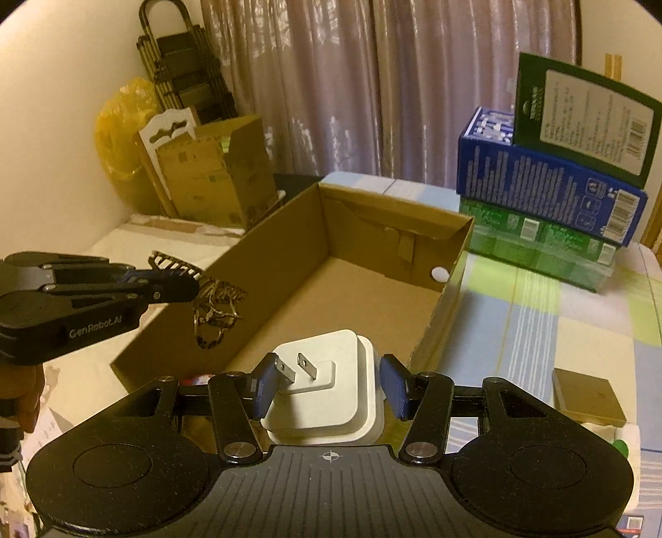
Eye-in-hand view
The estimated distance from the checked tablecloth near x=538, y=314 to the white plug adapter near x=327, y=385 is 364 millimetres.
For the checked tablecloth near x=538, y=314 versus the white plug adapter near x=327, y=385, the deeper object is the checked tablecloth.
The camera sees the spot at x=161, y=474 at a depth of 45 millimetres.
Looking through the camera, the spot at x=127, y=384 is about 214 millimetres away.
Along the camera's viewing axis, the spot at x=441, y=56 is 981 millimetres out.
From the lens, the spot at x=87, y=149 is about 1014 millimetres away.
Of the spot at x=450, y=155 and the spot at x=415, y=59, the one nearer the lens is the spot at x=415, y=59.
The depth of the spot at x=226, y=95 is 1521 millimetres.
